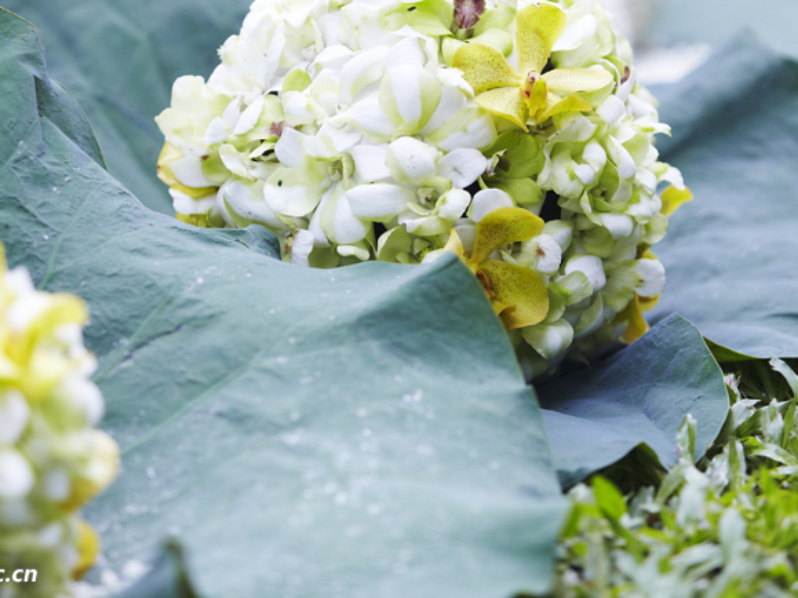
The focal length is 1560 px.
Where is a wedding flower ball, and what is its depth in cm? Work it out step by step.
Position in the image: (437, 131)
Edges: (221, 55), (670, 211)
Apparent size = √((670 - 221)² + (211 - 55)²) = 475 px
Physical size ≈ 16.7 cm
Depth = focal length · physical size / apparent size = 1560 · 16.7 / 475 = 54.8 cm
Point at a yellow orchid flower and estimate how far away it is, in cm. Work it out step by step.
Position in the image: (531, 77)
Edges: (452, 64), (614, 79)
Apparent size = √((614 - 452)² + (79 - 64)²) = 163 px
Physical size ≈ 5.6 cm
Depth = focal length · physical size / apparent size = 1560 · 5.6 / 163 = 53.6 cm
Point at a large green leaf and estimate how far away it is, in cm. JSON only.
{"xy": [177, 18], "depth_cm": 68.4}
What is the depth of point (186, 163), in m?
0.57
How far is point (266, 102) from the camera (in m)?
0.55
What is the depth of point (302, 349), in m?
0.51
